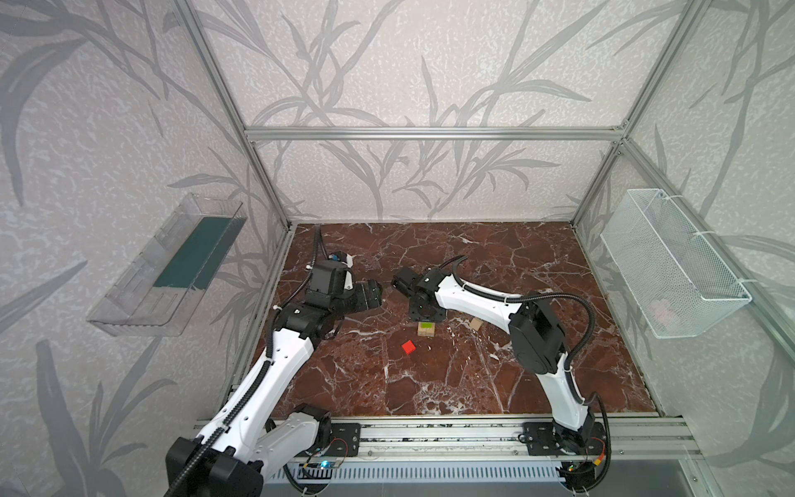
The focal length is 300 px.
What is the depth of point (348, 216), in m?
1.26
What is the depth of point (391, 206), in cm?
123.0
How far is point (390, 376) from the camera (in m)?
0.86
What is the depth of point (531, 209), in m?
1.26
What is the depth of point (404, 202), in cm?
121.3
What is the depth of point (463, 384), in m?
0.84
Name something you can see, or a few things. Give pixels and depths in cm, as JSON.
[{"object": "grooved natural wood block", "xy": [424, 329], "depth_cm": 91.3}, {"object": "red cube", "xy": [408, 346], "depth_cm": 89.8}, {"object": "aluminium frame crossbar", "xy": [250, 133], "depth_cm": 95.6}, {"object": "aluminium base rail", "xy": [449, 437], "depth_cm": 76.6}]
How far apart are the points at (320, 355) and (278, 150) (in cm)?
68.5
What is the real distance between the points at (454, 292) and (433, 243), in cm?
55.9
